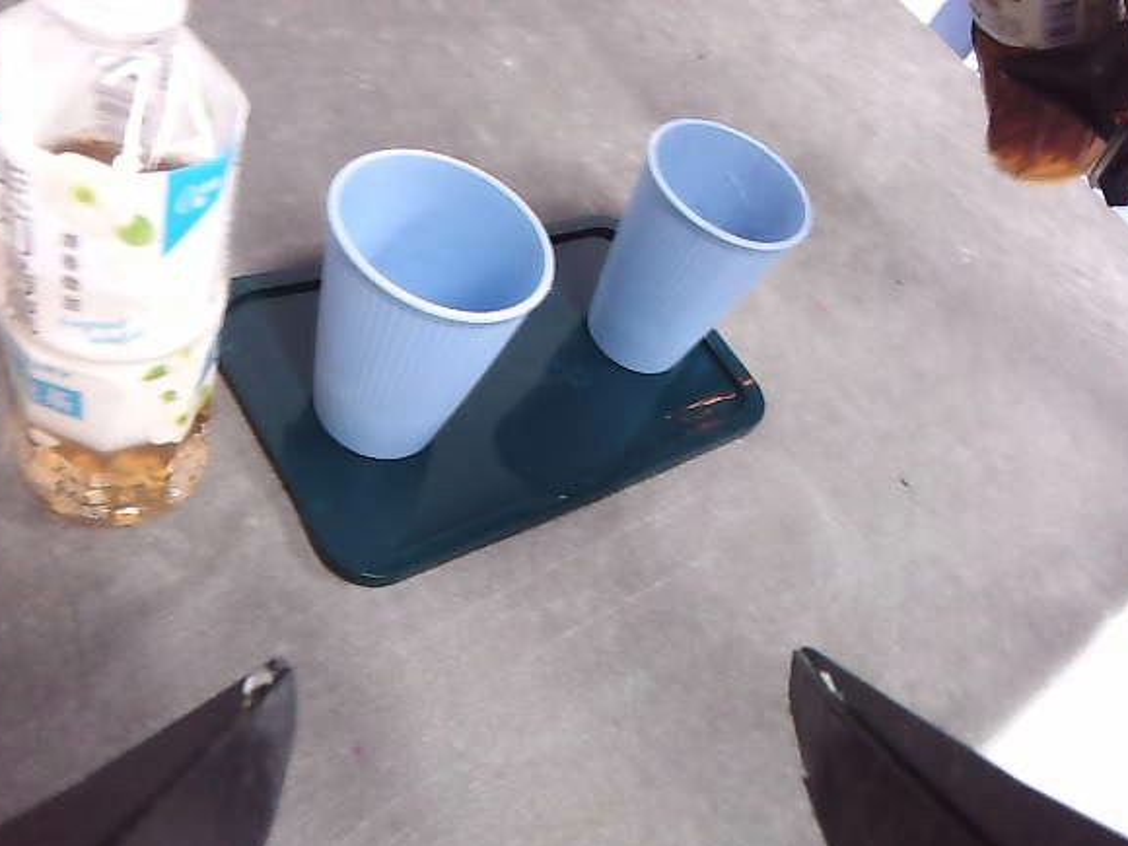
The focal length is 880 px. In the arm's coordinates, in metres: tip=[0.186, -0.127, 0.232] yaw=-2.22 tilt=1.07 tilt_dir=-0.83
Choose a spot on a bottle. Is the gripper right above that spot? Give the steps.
Bottle: pixel (105, 125)
Where the gripper would land: below the image
Offset right in the image ~ -0.099 m
Offset up in the image ~ 0.137 m
Image right, in the arm's axes = (cos(yaw), sin(yaw)) = (cos(-2.22), sin(-2.22)) = (-0.605, -0.797)
Image up, in the arm's axes = (-sin(yaw), cos(yaw)) = (0.797, -0.605)
Move = offset right * image right + offset up * image up = -0.099 * (-0.605, -0.797) + 0.137 * (0.797, -0.605) = (0.169, -0.004) m
Goal = tip + move = (0.186, -0.127) + (0.169, -0.004) = (0.355, -0.131) m
Length of the move = sqrt(0.169**2 + (-0.004)**2) = 0.169 m
Lined up (within 0.02 m)? 0.169 >= 0.02, so no
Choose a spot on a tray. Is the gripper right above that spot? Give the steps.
Tray: pixel (559, 428)
Where the gripper would land: below the image
Offset right in the image ~ 0.071 m
Offset up in the image ~ 0.234 m
Image right, in the arm's axes = (cos(yaw), sin(yaw)) = (cos(-2.22), sin(-2.22)) = (-0.605, -0.797)
Image up, in the arm's axes = (-sin(yaw), cos(yaw)) = (0.797, -0.605)
Move = offset right * image right + offset up * image up = 0.071 * (-0.605, -0.797) + 0.234 * (0.797, -0.605) = (0.144, -0.198) m
Goal = tip + move = (0.186, -0.127) + (0.144, -0.198) = (0.330, -0.325) m
Length of the move = sqrt(0.144**2 + (-0.198)**2) = 0.245 m
Lined up (within 0.02 m)? 0.245 >= 0.02, so no
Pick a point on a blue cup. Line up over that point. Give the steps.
Blue cup: pixel (662, 286)
Where the gripper would land: below the image
Offset right in the image ~ 0.102 m
Offset up in the image ~ 0.278 m
Image right, in the arm's axes = (cos(yaw), sin(yaw)) = (cos(-2.22), sin(-2.22)) = (-0.605, -0.797)
Image up, in the arm's axes = (-sin(yaw), cos(yaw)) = (0.797, -0.605)
Move = offset right * image right + offset up * image up = 0.102 * (-0.605, -0.797) + 0.278 * (0.797, -0.605) = (0.160, -0.249) m
Goal = tip + move = (0.186, -0.127) + (0.160, -0.249) = (0.346, -0.376) m
Length of the move = sqrt(0.160**2 + (-0.249)**2) = 0.296 m
Lined up to begin with (within 0.02 m)? 0.296 >= 0.02, so no
